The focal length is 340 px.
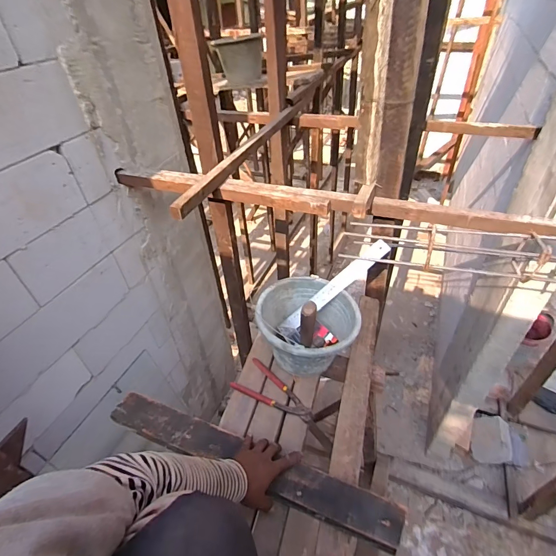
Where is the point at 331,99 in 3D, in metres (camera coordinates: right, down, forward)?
(0.389, -1.307, 2.502)

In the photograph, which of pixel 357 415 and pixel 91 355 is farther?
pixel 91 355

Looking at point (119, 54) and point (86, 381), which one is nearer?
point (119, 54)

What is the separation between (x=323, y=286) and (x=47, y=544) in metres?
0.733

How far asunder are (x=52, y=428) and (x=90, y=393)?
15.9 centimetres

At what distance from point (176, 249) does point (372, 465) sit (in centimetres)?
116.0

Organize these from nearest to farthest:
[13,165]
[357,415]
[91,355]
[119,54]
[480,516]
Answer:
[357,415]
[13,165]
[119,54]
[91,355]
[480,516]

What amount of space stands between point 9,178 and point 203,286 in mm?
1058

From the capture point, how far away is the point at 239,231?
9.380 ft

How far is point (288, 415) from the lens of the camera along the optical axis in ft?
2.540

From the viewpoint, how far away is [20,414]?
3.422 feet

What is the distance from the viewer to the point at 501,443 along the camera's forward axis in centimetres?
186.3

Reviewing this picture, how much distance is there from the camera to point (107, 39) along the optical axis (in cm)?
102.9

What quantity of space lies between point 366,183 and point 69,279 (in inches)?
37.73

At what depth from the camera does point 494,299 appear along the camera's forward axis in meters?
1.334

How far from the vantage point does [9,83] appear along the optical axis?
0.819 m

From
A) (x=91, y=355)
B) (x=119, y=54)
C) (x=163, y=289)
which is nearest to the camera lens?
(x=119, y=54)

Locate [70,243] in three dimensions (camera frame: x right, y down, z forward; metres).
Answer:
(-0.652, -0.107, 1.071)

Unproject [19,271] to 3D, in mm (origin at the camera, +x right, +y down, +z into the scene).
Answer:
(-719, -17, 949)

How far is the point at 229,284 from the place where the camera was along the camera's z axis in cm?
139.1

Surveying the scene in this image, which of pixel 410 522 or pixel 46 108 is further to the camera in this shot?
pixel 410 522

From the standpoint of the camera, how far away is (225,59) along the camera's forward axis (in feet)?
5.712

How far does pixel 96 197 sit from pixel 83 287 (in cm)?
30.2
